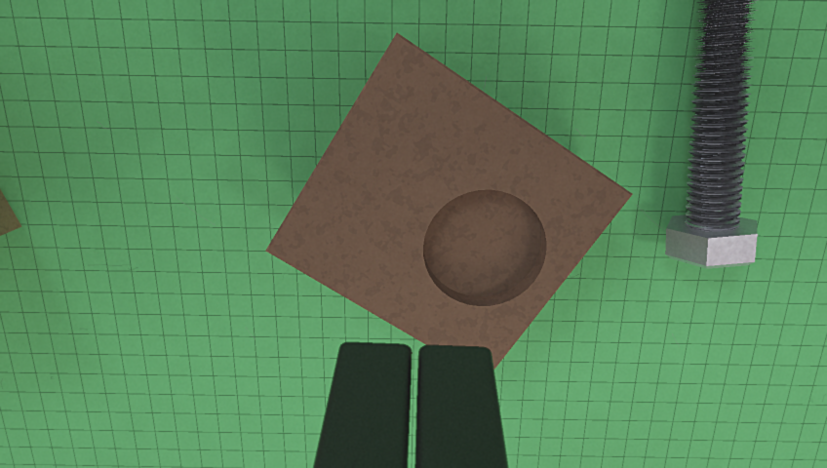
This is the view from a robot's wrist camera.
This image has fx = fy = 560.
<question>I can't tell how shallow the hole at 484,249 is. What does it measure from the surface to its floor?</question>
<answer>0.6 cm</answer>
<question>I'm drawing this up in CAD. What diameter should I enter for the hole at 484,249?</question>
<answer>3.2 cm</answer>
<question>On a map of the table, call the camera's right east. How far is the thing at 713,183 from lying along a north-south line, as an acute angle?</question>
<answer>7°</answer>
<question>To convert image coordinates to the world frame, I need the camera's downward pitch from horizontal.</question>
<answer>72°</answer>
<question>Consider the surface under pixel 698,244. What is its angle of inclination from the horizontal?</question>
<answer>60°</answer>
